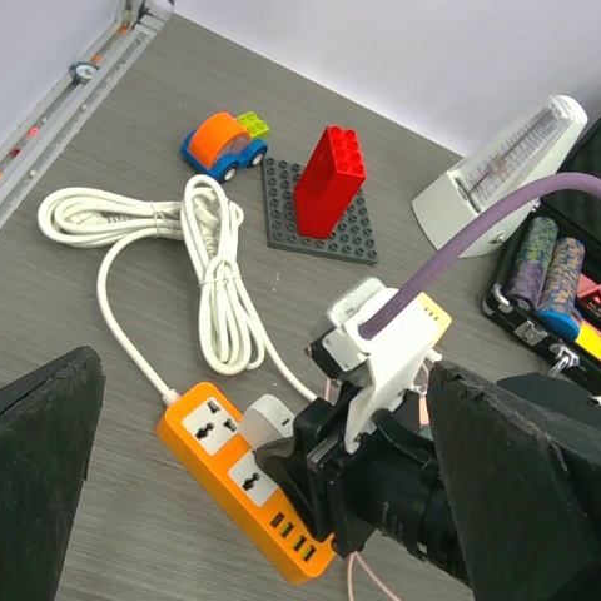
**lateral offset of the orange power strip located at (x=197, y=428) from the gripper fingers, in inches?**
Looks like 2.2 inches to the left.

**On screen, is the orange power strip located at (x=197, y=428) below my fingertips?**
Yes.

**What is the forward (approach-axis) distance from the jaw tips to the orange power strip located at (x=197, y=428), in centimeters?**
About 10.2 centimeters along the axis.

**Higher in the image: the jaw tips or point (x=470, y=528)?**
In the image, the jaw tips appear higher than point (x=470, y=528).

